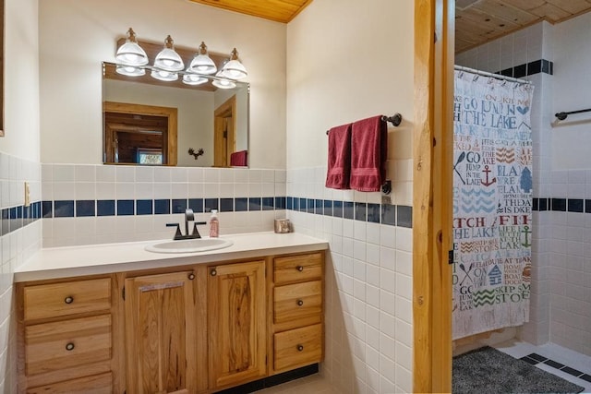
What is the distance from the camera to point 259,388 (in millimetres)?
2020

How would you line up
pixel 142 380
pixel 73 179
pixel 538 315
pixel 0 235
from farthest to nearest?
pixel 538 315 > pixel 73 179 > pixel 142 380 > pixel 0 235

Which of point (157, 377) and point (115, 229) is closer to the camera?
point (157, 377)

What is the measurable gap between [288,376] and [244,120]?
1725 mm

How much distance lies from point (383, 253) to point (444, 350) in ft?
1.58

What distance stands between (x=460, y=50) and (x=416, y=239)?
7.30 feet

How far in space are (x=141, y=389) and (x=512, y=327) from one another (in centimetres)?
249

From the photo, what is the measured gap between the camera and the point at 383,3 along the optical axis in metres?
1.67

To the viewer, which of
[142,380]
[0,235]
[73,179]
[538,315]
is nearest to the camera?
[0,235]

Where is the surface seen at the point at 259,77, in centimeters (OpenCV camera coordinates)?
(-27, -87, 249)

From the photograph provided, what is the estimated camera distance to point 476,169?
7.56 feet

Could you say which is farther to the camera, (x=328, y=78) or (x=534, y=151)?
(x=534, y=151)

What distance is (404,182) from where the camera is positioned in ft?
5.13

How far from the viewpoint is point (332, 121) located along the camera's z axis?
2.07 meters

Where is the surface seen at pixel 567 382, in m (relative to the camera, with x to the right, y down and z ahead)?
(1.62, 1.11, 2.03)

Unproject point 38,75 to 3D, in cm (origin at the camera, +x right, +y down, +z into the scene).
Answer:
(-142, -67, 188)

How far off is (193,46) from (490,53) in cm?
231

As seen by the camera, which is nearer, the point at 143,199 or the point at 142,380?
the point at 142,380

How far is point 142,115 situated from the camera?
2.15 metres

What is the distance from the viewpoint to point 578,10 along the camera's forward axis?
2.29 m

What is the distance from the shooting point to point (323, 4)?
2.14 metres

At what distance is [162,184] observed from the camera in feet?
7.19

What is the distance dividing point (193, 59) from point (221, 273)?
1.42 meters
